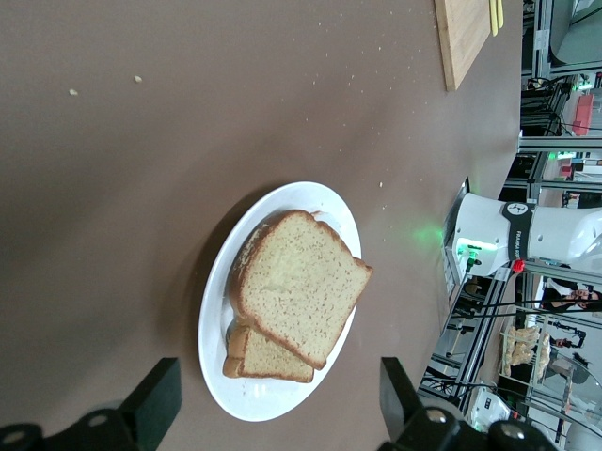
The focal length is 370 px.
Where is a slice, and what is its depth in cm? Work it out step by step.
Location: (297, 284)
Opposite edges: (265, 335), (333, 231)
Span in pixels = √((333 − 265)² + (335 − 231)²) = 124 px
True span ≈ 10.9 cm
Depth = focal length × true span / span in pixels = 370 × 10.9 / 124 = 32.5 cm
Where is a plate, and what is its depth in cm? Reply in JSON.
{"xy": [251, 399], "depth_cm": 33.6}
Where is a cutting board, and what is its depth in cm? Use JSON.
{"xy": [463, 19], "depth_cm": 65.3}
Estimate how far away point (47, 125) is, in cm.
20.5
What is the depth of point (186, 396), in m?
0.31
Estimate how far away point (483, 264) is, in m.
0.81
